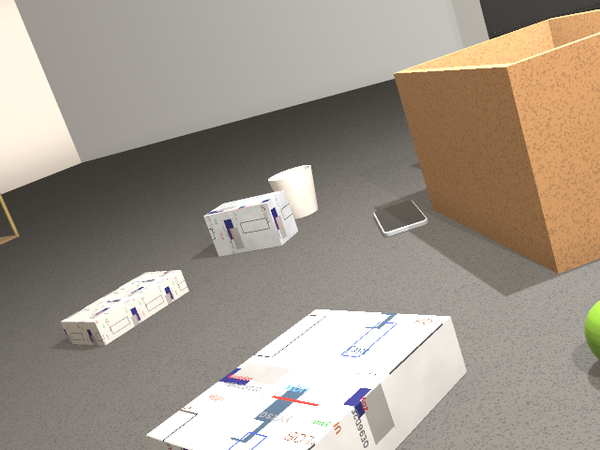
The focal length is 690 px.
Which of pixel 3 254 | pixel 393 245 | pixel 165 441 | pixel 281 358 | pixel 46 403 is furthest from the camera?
pixel 3 254

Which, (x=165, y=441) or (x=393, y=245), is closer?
(x=165, y=441)

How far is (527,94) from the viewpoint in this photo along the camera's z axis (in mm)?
666

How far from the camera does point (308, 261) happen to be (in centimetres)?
103.3

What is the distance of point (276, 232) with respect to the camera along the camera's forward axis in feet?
3.799

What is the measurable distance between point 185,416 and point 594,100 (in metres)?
0.490

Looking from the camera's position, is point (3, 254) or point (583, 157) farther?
point (3, 254)

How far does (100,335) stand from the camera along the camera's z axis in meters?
0.960

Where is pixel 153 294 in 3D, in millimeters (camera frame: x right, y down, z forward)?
(-221, 105, 1033)

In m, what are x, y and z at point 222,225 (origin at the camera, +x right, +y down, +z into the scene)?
(-0.135, 0.001, 1.201)

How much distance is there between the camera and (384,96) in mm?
2892

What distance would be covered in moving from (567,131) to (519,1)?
1.498 metres

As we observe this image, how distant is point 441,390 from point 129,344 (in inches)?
20.29

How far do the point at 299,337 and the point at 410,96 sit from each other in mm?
482

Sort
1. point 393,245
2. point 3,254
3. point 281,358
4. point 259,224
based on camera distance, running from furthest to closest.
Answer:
point 3,254, point 259,224, point 393,245, point 281,358

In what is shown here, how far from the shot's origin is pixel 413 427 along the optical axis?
20.86 inches

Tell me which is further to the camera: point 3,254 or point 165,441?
point 3,254

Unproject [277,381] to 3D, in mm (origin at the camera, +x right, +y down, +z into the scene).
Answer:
(-19, 128, 561)

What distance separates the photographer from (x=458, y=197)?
0.933m

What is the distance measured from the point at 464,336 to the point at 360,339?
122 millimetres

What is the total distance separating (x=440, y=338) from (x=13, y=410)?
1.851 ft

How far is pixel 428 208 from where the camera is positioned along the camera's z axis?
1090 mm

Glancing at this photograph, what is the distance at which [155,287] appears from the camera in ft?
3.400
